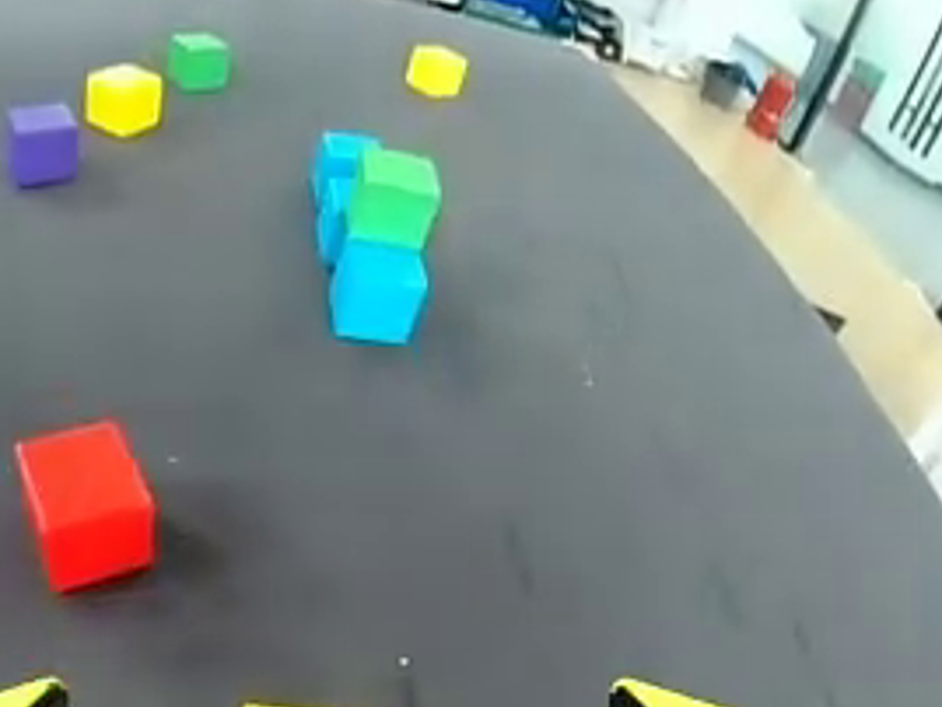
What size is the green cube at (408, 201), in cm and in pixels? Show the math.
Physical span ≈ 3.1 cm
Edge pixels: (357, 189), (439, 209)
Span in pixels = √((439 - 357)² + (209 - 189)²) = 84 px
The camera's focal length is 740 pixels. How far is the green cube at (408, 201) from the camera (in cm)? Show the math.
Depth = focal length × physical span / span in pixels = 740 × 3.1 / 84 = 27.3 cm
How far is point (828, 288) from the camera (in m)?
2.45
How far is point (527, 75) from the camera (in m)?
0.62
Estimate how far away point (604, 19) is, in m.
3.83
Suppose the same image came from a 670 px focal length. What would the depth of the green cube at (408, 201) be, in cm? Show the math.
Depth = focal length × physical span / span in pixels = 670 × 3.1 / 84 = 24.7 cm
